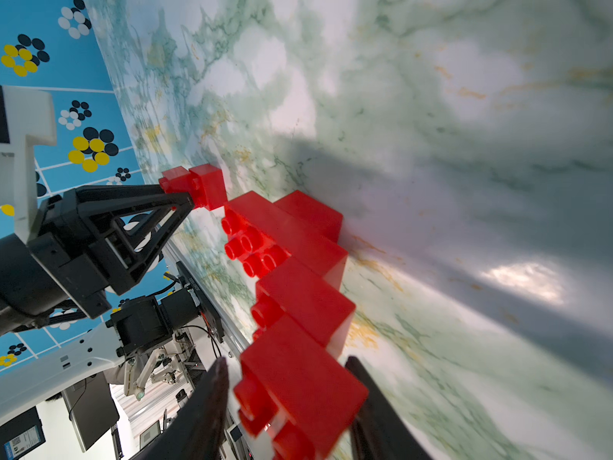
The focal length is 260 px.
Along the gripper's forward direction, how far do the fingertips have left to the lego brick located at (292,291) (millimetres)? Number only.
8
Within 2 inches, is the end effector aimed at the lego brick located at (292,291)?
Yep
